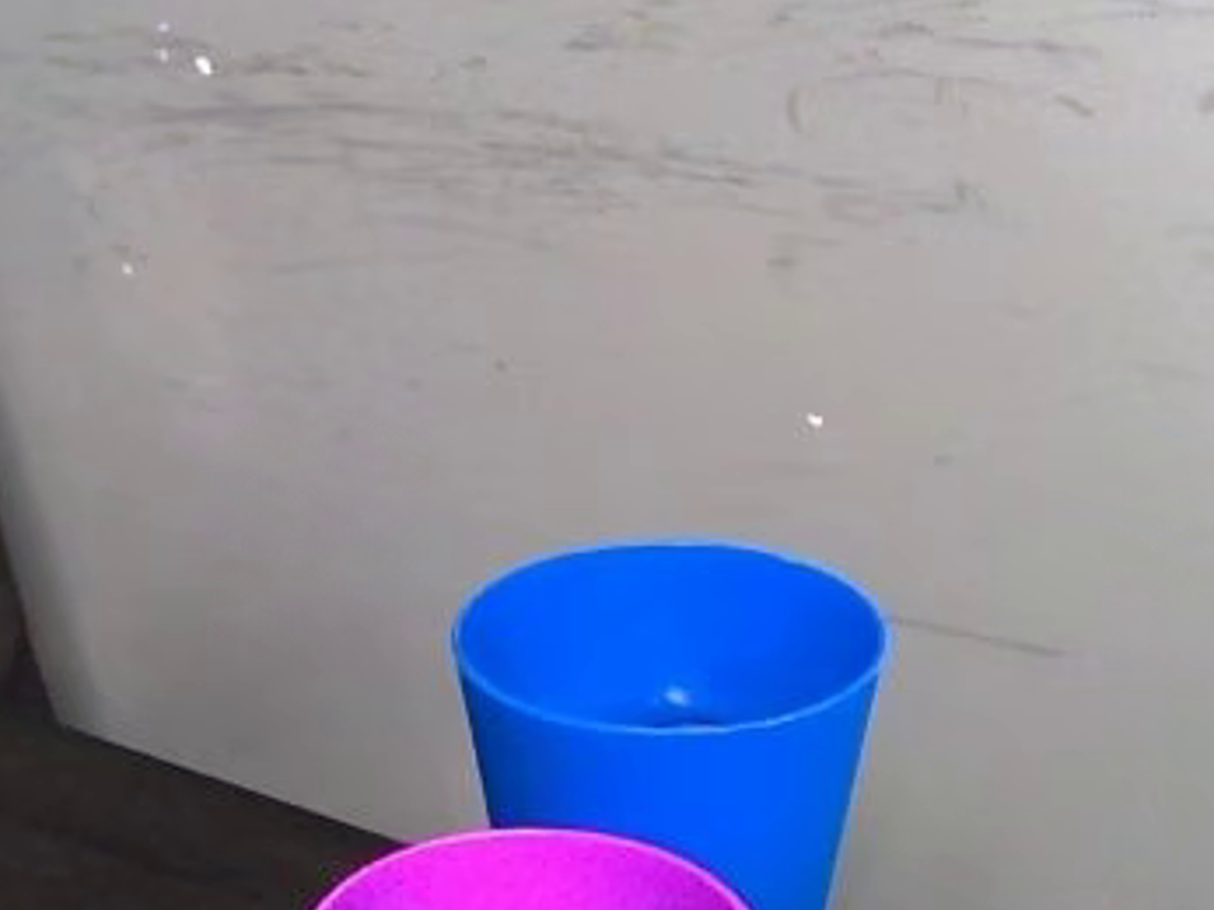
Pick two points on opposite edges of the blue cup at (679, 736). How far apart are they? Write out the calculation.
Actual size ≈ 5.7 cm
Endpoints: (463, 686), (855, 777)
Size in the image = √((855 - 463)² + (777 - 686)²) = 402 px
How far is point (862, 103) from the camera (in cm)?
51.4
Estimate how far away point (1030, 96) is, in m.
0.480
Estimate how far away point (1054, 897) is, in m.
0.631
